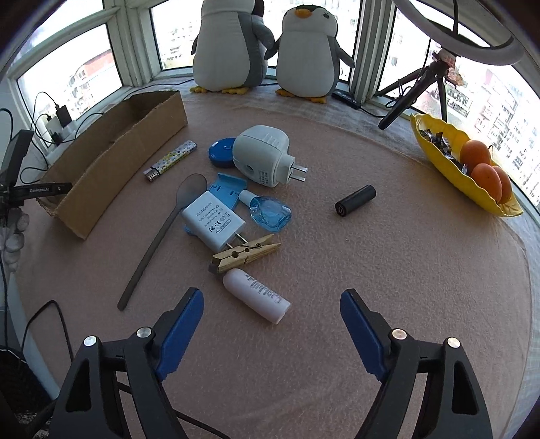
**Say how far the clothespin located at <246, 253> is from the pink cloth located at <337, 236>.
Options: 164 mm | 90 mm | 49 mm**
90 mm

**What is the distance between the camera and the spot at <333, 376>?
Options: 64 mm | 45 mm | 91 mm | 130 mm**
130 mm

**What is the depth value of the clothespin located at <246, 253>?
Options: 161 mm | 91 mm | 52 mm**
161 mm

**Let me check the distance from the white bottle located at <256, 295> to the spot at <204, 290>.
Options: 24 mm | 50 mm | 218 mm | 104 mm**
50 mm

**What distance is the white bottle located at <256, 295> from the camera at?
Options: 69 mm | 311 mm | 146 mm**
146 mm

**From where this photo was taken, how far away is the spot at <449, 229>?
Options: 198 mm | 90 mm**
198 mm

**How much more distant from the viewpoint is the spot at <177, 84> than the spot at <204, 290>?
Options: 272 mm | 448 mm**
272 mm

